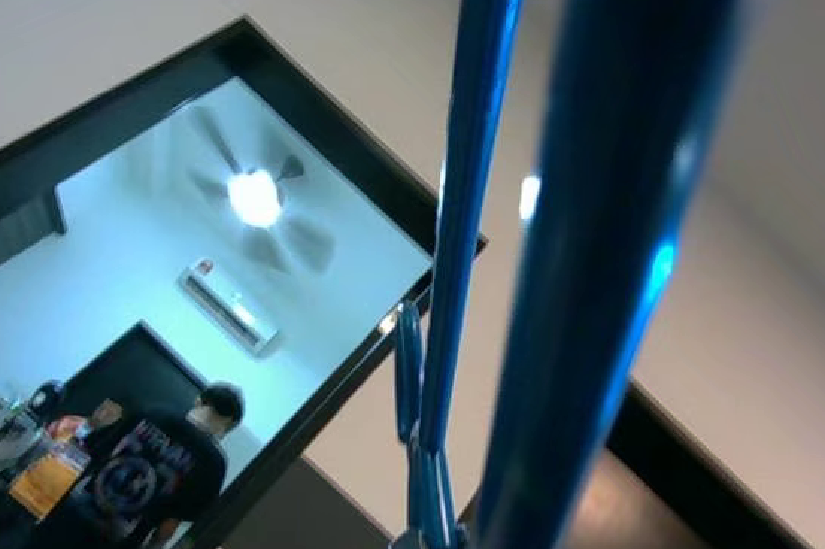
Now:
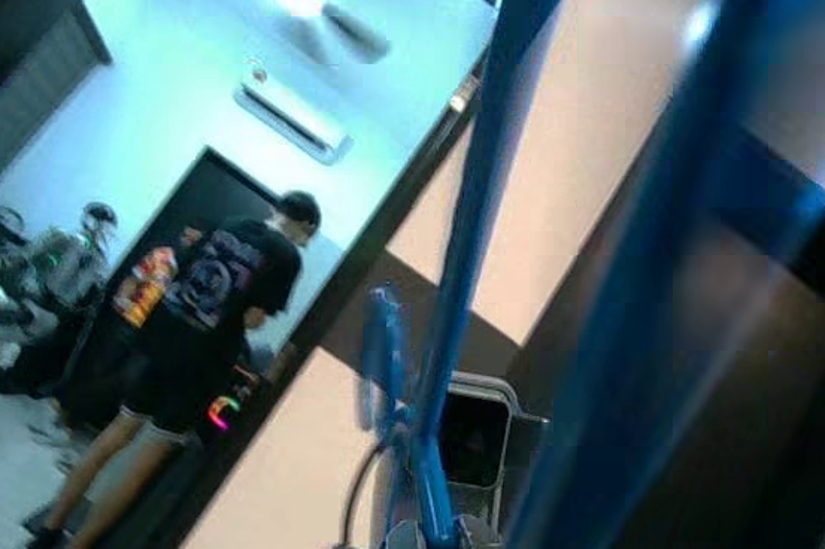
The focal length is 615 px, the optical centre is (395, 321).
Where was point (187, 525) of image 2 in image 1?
out of view
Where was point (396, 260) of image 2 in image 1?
[312, 465]
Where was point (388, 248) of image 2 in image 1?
[306, 451]
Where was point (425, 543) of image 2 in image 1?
on the gripper
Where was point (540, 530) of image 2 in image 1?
on the gripper
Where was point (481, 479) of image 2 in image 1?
out of view
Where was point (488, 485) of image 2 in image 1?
out of view
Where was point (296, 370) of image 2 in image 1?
out of view
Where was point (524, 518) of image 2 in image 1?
on the gripper
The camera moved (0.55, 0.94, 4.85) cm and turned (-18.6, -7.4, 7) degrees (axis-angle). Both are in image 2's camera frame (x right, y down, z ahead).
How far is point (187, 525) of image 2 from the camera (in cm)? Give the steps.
Match in image 1: out of view, so can't triangulate
Depth by eye ≈ 107.8 cm
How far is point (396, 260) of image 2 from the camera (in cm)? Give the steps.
Match in image 1: (312, 465)
Lens distortion: small
With the camera's turn undone = (312, 465) rotated by (18.6, 7.4, -7) degrees = (399, 266)
Disparity in y = 266 - 260 = 6 px, too small to triangulate
Depth by eye ≈ 110.8 cm
